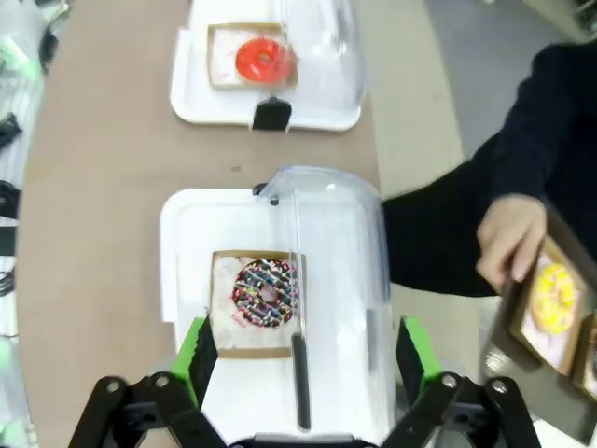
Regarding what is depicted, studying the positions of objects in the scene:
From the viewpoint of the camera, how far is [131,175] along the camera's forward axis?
1.487 feet

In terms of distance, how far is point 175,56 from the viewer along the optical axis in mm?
494

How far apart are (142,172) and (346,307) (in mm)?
366

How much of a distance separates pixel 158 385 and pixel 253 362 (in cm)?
38.3

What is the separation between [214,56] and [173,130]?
0.475ft

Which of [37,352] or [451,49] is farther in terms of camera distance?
[451,49]

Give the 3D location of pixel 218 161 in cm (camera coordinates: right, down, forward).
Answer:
(-12.0, -10.4, 48.9)

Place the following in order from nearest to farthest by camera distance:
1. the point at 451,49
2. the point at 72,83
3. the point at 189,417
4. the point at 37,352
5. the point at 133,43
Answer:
the point at 189,417 → the point at 37,352 → the point at 72,83 → the point at 133,43 → the point at 451,49

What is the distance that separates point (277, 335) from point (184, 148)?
307mm

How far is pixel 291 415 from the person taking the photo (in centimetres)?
44.8

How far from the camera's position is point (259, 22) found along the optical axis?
498 mm

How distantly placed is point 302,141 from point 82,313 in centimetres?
42.8

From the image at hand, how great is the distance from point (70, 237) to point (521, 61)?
3.202 m

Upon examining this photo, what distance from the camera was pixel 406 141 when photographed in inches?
66.00

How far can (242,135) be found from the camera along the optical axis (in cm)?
50.3

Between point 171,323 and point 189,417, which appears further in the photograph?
point 171,323

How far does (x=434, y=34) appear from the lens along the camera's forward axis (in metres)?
1.901

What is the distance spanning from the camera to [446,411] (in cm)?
7.8

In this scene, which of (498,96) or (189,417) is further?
(498,96)

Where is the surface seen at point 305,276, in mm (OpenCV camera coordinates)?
(9, 62, 462)

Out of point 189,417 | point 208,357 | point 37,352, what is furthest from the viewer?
point 37,352

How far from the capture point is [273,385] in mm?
449

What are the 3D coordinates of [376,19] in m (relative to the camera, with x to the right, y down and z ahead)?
(0.482, -1.323, 1.779)
